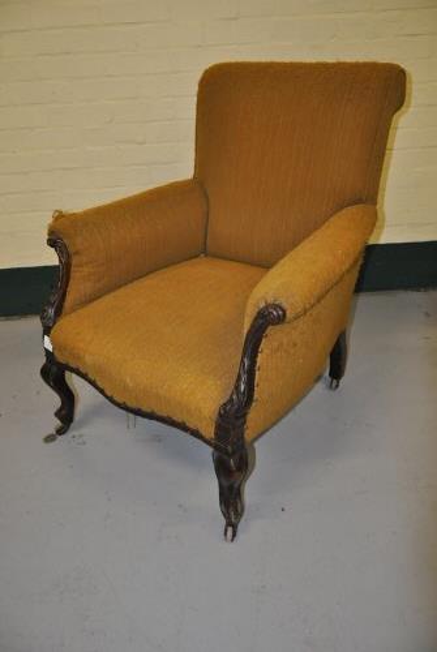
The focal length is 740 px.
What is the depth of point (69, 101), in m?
2.56
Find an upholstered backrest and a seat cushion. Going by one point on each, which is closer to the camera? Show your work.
Upholstered backrest: at (288, 149), depth: about 206.4 cm
Seat cushion: at (166, 338), depth: about 180.0 cm
Comparison: 180.0 < 206.4
Closer to the camera: seat cushion
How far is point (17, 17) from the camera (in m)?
2.42
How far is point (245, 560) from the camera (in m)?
1.82
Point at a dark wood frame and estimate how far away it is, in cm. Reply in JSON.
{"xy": [226, 416], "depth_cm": 164.4}
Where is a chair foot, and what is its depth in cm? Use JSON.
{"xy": [231, 488], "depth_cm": 175.6}
